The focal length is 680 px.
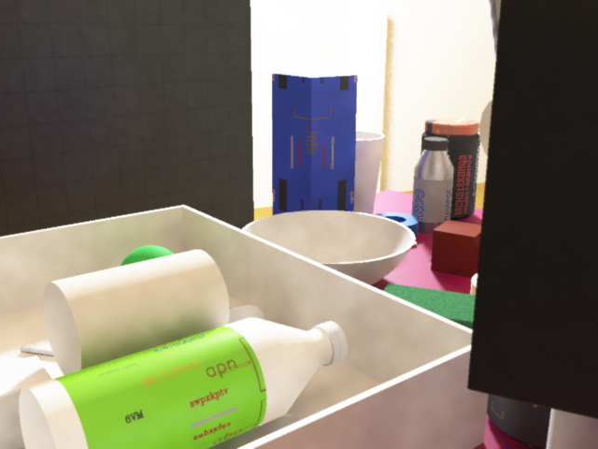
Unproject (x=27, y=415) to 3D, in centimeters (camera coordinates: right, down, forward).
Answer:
(-15.2, 10.7, 38.8)

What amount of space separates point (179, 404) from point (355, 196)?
56.9 cm

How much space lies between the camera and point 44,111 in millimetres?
1020

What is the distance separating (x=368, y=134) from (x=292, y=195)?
173mm

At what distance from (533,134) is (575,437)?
0.509 feet

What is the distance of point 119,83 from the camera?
1099 millimetres

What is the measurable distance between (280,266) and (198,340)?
6.93 inches

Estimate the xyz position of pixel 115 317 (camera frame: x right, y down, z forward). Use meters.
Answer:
(-0.114, 0.058, 0.427)

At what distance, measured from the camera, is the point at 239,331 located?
0.441m

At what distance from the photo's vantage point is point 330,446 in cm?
35.0

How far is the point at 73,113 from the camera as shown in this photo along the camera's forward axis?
1.053m

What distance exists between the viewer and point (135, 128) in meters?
1.138

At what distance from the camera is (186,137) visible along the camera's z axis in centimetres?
121.6

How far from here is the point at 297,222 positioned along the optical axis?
2.584 feet

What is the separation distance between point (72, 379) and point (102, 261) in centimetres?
30.9

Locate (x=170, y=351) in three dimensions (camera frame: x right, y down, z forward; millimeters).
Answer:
(-78, 77, 414)

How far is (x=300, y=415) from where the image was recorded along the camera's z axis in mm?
471
